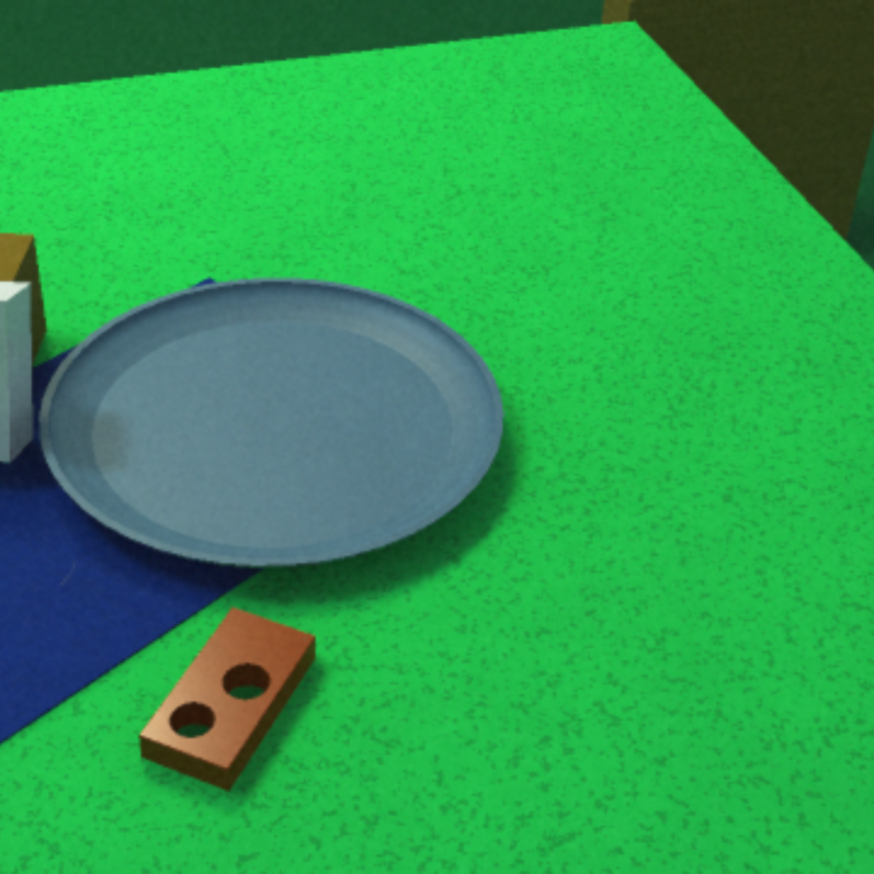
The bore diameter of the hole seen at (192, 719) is 0.021 m.
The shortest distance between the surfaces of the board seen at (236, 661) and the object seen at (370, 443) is 0.025 m.
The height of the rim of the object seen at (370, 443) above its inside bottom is 0.014 m.
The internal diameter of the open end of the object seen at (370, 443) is 0.252 m.
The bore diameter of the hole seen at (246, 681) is 0.023 m.
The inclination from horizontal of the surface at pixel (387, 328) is 23°.
